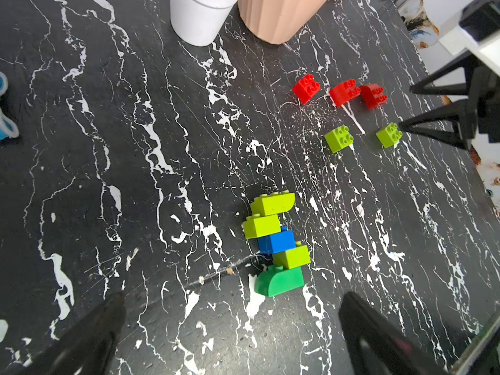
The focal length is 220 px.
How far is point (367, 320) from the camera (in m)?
0.08
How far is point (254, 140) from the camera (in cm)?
30.7
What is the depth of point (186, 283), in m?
0.23
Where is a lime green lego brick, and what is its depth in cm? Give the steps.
Pixel: (273, 203)
Opposite edges: (250, 207), (294, 200)
Size in pixels = sqrt((294 - 250)^2 + (207 - 200)^2) = 45 px
Real size ≈ 5.3 cm
Distance from the camera = focal length * real size / size in pixels = 220 * 5.3 / 45 = 25.9 cm
